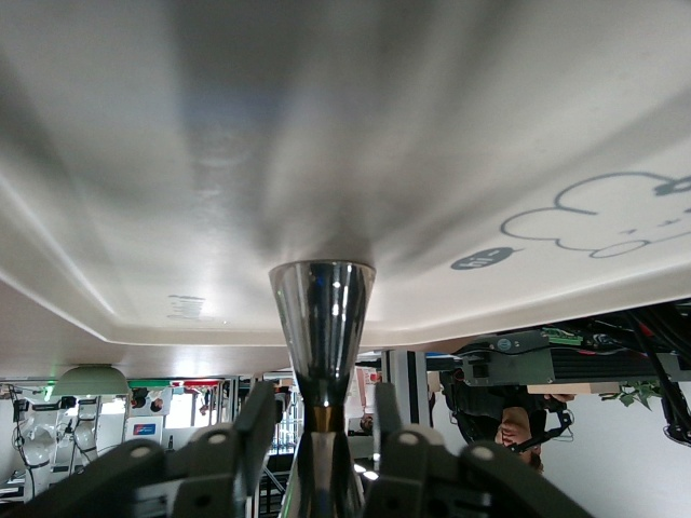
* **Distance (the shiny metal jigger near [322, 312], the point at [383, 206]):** 2.1 inches
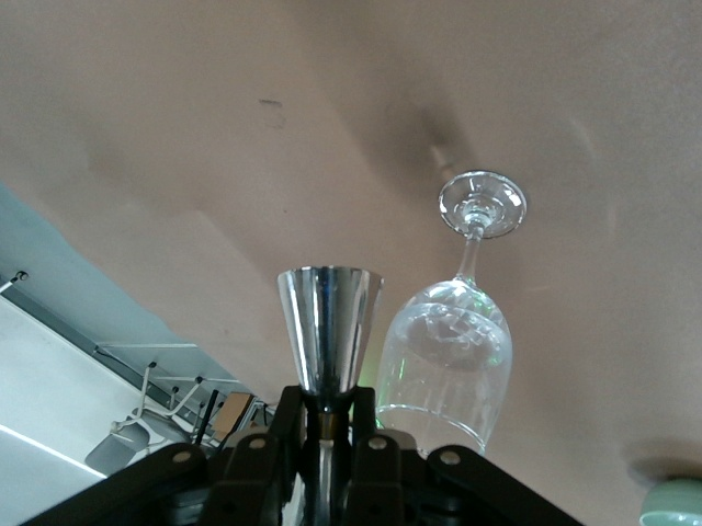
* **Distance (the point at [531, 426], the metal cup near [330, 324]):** 22.3 inches
